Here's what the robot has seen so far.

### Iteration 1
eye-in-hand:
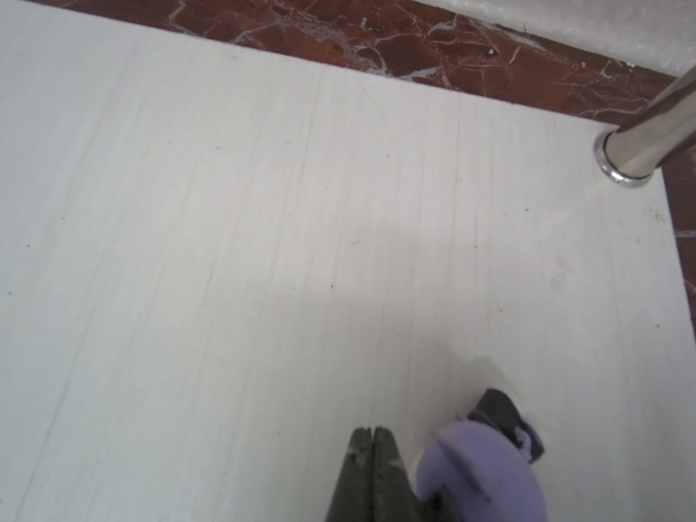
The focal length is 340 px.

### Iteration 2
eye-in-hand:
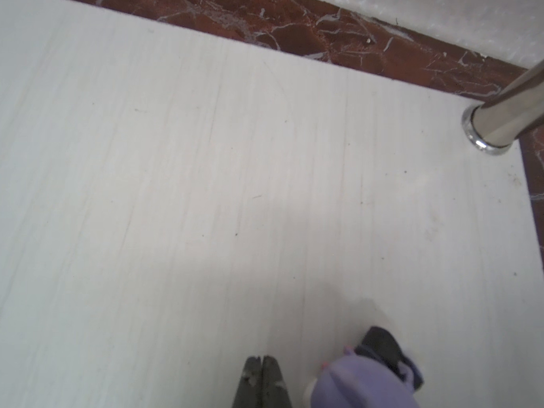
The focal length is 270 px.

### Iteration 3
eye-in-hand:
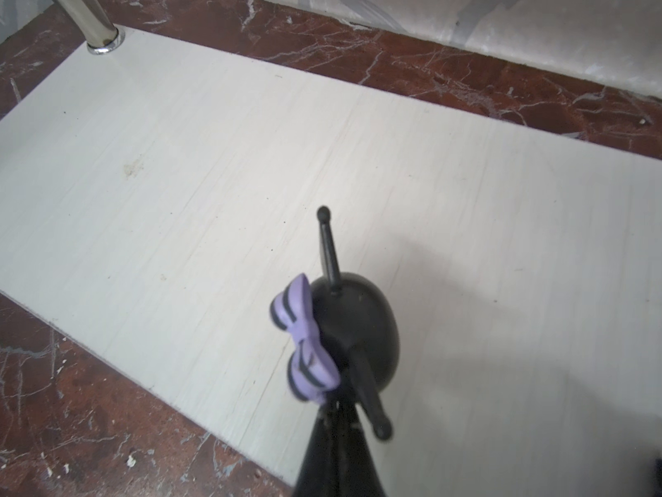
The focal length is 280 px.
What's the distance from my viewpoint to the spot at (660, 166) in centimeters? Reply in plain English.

From where the picture was taken, the spot at (660, 166) is about 14.2 centimeters away.

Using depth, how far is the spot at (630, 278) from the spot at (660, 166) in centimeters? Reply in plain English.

The spot at (630, 278) and the spot at (660, 166) sit about 6.5 centimeters from each other.

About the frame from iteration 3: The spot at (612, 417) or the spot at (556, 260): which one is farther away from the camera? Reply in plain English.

Of the spot at (612, 417) and the spot at (556, 260), the more remote from the camera is the spot at (556, 260).

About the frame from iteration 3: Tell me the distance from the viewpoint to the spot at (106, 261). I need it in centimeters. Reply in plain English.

The picture puts the spot at (106, 261) at a depth of 15.5 centimeters.

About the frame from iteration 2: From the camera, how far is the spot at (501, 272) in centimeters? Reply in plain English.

The distance between the lens and the spot at (501, 272) is 13.6 centimeters.

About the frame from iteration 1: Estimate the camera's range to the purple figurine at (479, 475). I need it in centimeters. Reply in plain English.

The range from the camera to the purple figurine at (479, 475) is 8.8 centimeters.

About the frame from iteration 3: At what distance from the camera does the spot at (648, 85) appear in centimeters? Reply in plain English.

The distance between the lens and the spot at (648, 85) is 25.0 centimeters.

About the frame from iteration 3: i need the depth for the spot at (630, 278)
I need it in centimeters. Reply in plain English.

The spot at (630, 278) lies at roughly 12.4 centimeters from the camera.

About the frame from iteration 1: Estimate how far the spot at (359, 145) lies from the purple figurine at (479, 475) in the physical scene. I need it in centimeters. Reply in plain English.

From the purple figurine at (479, 475) to the spot at (359, 145) it is 12.2 centimeters.

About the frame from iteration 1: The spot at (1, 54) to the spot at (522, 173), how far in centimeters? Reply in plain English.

Straight-line distance, the spot at (1, 54) to the spot at (522, 173): 23.3 centimeters.

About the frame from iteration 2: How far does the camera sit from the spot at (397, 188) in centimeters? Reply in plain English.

From the lens, the spot at (397, 188) is about 14.0 centimeters away.

